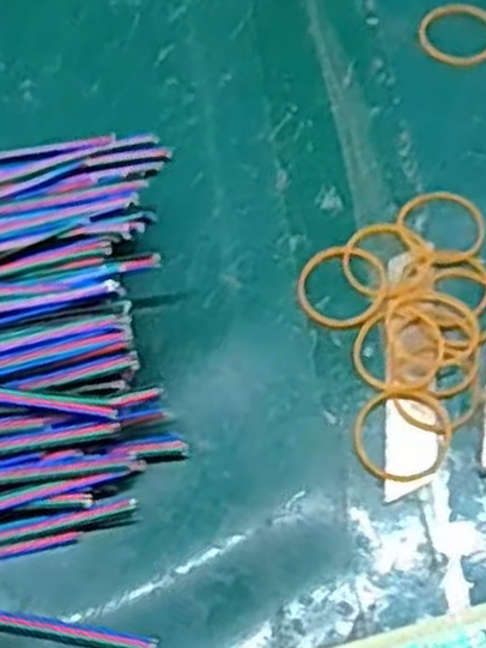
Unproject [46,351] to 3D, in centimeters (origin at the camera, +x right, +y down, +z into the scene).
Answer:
(-6.5, 0.9, 31.9)

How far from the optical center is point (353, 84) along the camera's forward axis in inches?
15.74

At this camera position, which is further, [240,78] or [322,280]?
[240,78]

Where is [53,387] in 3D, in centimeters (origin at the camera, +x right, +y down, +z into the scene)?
(-6.3, 2.1, 32.1)

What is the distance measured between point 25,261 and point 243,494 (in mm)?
115

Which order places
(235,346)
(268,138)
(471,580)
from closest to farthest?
(471,580)
(235,346)
(268,138)

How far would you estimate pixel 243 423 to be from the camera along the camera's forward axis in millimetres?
335

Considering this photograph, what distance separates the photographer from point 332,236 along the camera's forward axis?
0.366 meters

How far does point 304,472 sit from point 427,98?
17.1 cm

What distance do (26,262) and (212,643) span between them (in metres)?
0.148

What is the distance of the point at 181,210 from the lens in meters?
0.379

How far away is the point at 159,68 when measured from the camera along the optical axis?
1.367 ft

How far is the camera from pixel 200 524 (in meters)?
0.319

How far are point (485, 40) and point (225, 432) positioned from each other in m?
0.206

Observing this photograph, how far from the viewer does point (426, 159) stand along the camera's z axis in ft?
1.245

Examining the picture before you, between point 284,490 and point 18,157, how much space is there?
7.07 inches

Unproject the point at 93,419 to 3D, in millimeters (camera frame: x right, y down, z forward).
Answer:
(-50, 32, 323)

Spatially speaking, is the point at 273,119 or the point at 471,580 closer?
the point at 471,580

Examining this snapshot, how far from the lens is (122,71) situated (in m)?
0.420

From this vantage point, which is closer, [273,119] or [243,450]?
[243,450]

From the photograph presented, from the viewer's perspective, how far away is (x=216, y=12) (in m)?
0.427

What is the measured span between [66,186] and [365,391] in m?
0.144

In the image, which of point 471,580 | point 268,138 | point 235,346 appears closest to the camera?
point 471,580
